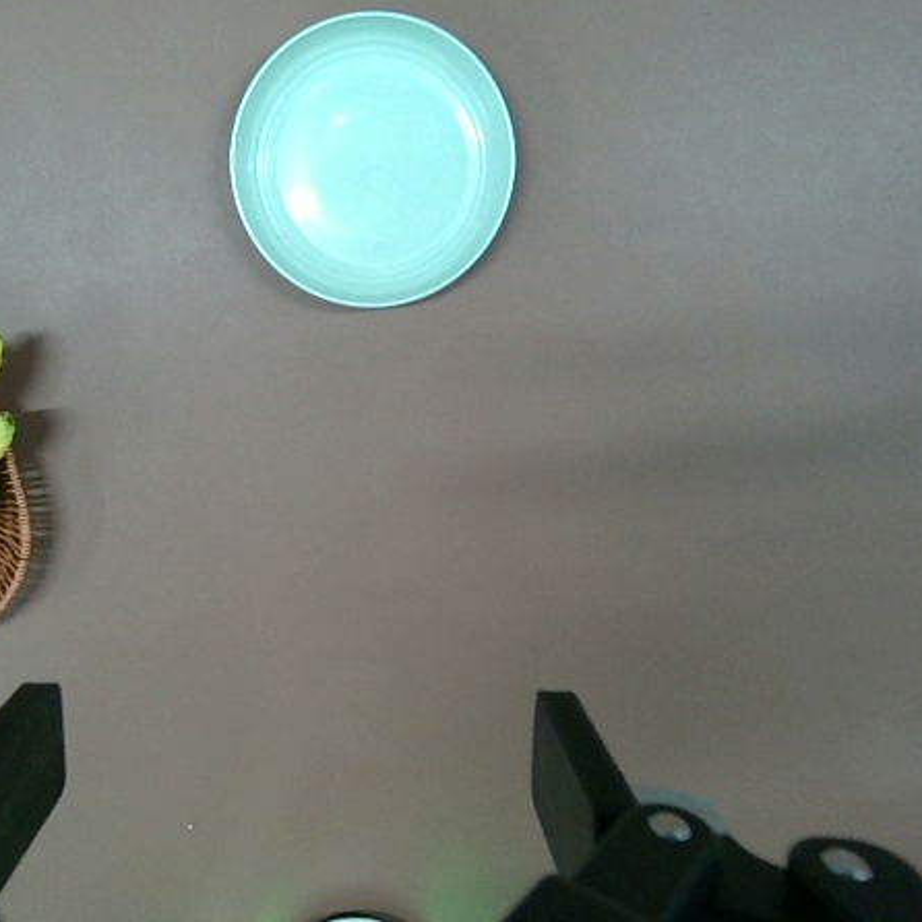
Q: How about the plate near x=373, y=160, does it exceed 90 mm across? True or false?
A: true
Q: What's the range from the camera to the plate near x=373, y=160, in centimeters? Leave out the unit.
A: 57.4
